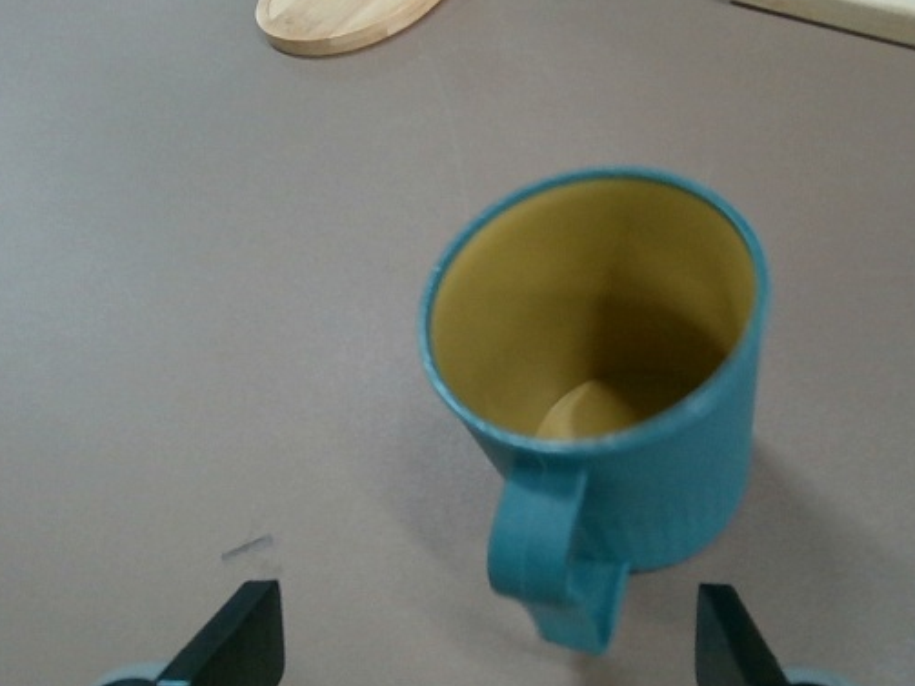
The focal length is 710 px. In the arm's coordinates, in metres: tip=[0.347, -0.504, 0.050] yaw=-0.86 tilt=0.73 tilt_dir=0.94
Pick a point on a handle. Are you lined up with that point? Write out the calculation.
Handle: pixel (570, 594)
Where the gripper would land if it went straight down: (541, 675)
Gap right in the image ~ 0.021 m
Gap up in the image ~ 0.002 m
Image right, in the arm's axes = (cos(yaw), sin(yaw)) = (cos(-0.86), sin(-0.86)) = (0.652, -0.758)
Image up, in the arm's axes = (-sin(yaw), cos(yaw)) = (0.758, 0.652)
Move = gap right * image right + gap up * image up = 0.021 * (0.652, -0.758) + 0.002 * (0.758, 0.652) = (0.015, -0.015) m
Target = tip + move = (0.347, -0.504) + (0.015, -0.015) = (0.362, -0.519) m
Distance to move = sqrt(0.015**2 + (-0.015)**2) = 0.021 m
Lined up (within 0.02 m)? 0.021 >= 0.02, so no
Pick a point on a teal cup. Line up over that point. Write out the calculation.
Teal cup: pixel (590, 332)
Where the gripper would land if it went straight down: (541, 675)
Gap right in the image ~ 0.026 m
Gap up in the image ~ 0.093 m
Image right, in the arm's axes = (cos(yaw), sin(yaw)) = (cos(-0.86), sin(-0.86)) = (0.652, -0.758)
Image up, in the arm's axes = (-sin(yaw), cos(yaw)) = (0.758, 0.652)
Move = gap right * image right + gap up * image up = 0.026 * (0.652, -0.758) + 0.093 * (0.758, 0.652) = (0.087, 0.041) m
Target = tip + move = (0.347, -0.504) + (0.087, 0.041) = (0.434, -0.463) m
Distance to move = sqrt(0.087**2 + 0.041**2) = 0.096 m
Lined up before moving (within 0.02 m)? 0.096 >= 0.02, so no
